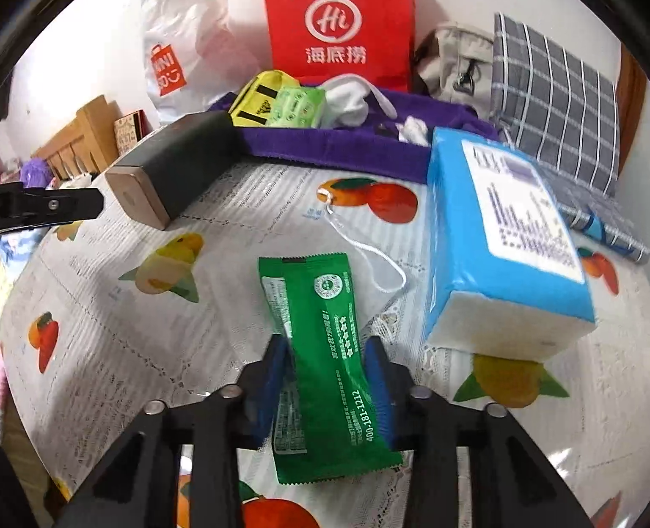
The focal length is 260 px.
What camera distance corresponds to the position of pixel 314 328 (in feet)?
0.408

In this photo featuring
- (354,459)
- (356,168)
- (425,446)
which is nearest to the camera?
(425,446)

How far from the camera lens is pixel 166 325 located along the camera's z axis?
0.462 ft

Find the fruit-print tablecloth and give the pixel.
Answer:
[108, 326]

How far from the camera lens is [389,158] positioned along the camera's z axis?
0.700 ft

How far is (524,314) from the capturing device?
82 millimetres

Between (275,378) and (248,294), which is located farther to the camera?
(248,294)

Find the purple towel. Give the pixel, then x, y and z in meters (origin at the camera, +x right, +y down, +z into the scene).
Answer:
(342, 149), at (0.016, -0.104, 0.220)

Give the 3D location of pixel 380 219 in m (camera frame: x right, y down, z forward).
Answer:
(0.042, -0.034, 0.192)

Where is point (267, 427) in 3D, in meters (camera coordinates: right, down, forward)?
(-0.018, 0.050, 0.068)

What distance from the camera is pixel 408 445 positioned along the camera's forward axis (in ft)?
0.191

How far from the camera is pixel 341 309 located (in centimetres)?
13.3

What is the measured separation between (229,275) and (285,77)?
27.5 centimetres

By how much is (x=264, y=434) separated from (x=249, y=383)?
0.021m

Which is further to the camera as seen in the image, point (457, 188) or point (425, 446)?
point (457, 188)

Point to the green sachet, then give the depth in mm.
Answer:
(320, 348), 118 mm

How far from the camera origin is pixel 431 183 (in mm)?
181

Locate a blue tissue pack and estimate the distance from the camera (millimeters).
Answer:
(507,241), 96 millimeters

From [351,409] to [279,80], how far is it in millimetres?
356

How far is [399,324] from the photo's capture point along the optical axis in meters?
0.138

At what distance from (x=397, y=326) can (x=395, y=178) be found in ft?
0.479
